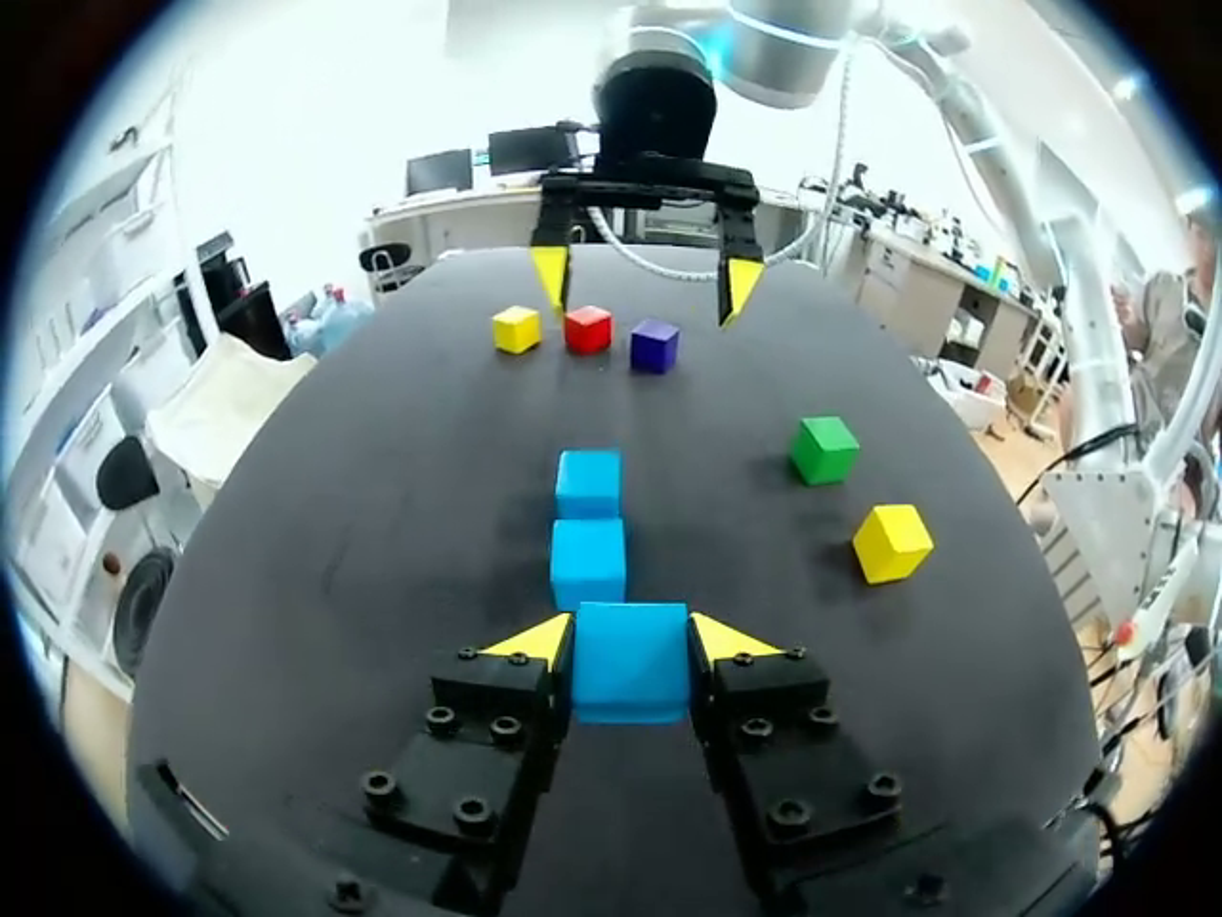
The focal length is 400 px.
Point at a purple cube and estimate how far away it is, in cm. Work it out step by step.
Pixel: (655, 339)
Endpoints: (631, 343), (677, 349)
Size in the image = √((677 - 631)² + (349 - 343)²) = 46 px
True size ≈ 3.6 cm
Distance = focal length · true size / size in the image = 400 · 3.6 / 46 = 31.3 cm
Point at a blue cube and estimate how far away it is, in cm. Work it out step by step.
Pixel: (587, 545)
Endpoints: (550, 565), (625, 565)
Size in the image = 625 - 550 = 75 px
True size ≈ 3.0 cm
Distance = focal length · true size / size in the image = 400 · 3.0 / 75 = 16.0 cm
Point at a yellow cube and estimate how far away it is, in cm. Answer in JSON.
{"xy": [892, 543], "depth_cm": 16.5}
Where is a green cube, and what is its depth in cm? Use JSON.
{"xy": [825, 447], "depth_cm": 21.4}
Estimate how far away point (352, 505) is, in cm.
20.9
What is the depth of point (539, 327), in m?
0.377
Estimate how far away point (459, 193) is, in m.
2.088
